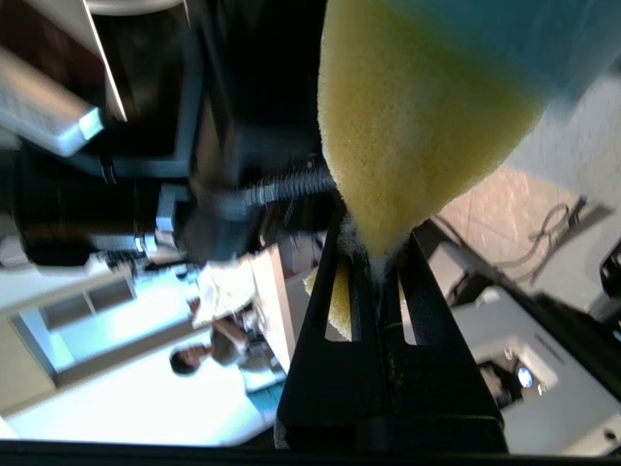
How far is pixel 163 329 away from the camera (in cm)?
413.3

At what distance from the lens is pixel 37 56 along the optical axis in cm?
16.3

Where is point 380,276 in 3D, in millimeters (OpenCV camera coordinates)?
(18, 11, 109)

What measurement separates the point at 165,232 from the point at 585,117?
332mm

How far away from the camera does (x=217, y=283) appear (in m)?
1.721

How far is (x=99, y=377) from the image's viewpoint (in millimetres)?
3674

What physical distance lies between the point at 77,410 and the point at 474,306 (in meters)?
4.101

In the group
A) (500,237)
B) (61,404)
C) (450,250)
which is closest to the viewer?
(450,250)

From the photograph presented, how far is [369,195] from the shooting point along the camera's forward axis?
108 mm

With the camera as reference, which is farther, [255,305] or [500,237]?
[255,305]

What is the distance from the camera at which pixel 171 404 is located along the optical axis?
12.731 ft

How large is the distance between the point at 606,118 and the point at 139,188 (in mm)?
341

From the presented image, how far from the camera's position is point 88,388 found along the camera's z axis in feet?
11.993

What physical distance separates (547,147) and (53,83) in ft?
1.221

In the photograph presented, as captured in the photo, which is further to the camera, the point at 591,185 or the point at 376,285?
the point at 591,185

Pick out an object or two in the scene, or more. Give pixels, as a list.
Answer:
- sponge [404, 130]
- bowl [495, 39]

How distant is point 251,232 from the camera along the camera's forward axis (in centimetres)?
25.2

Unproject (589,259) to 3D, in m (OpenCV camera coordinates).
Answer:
(0.707, 0.066, 1.017)
